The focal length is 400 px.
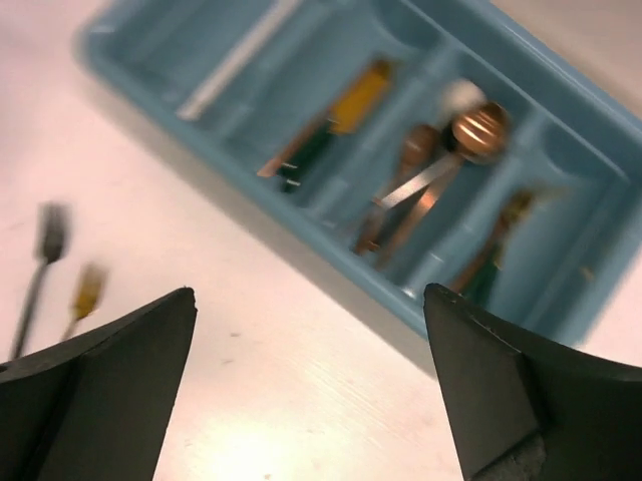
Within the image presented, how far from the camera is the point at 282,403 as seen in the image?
40.3 cm

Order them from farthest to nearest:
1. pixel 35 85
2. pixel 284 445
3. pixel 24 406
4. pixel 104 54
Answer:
pixel 35 85 → pixel 284 445 → pixel 104 54 → pixel 24 406

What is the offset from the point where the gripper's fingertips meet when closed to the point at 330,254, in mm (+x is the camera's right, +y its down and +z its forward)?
(12, -10, 185)

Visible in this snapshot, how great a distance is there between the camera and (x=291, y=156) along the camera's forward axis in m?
0.424

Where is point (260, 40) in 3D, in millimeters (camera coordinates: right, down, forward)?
(-71, -229, 445)

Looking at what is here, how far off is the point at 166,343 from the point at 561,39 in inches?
22.00

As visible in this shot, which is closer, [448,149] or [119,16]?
[119,16]

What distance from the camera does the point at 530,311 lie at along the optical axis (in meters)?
0.392

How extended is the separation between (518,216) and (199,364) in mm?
375

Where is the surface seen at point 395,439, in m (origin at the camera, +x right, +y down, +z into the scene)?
(0.075, 0.203, 0.407)

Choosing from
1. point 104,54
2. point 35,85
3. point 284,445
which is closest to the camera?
point 104,54

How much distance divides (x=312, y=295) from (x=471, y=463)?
321 mm

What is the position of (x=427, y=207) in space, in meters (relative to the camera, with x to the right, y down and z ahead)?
(0.109, -0.037, 0.413)

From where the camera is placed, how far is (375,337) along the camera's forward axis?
1.377 feet

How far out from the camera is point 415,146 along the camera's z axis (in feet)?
1.372

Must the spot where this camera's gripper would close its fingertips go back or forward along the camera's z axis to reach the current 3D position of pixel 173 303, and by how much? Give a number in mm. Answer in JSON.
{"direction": "back", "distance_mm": 21}

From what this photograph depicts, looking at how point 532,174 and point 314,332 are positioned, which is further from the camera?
point 532,174

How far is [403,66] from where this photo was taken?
0.449 m

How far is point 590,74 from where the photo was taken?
476mm

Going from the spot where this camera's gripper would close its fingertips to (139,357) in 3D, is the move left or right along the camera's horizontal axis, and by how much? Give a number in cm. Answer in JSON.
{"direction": "left", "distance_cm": 4.3}

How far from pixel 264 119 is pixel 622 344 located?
46.8 centimetres

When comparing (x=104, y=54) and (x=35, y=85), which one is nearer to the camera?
(x=104, y=54)

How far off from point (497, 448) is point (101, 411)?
0.289ft

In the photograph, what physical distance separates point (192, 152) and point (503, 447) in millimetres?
319

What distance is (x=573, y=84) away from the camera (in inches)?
15.11

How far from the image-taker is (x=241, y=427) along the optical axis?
39.7 cm

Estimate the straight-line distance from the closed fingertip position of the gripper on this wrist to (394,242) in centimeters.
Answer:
27.6
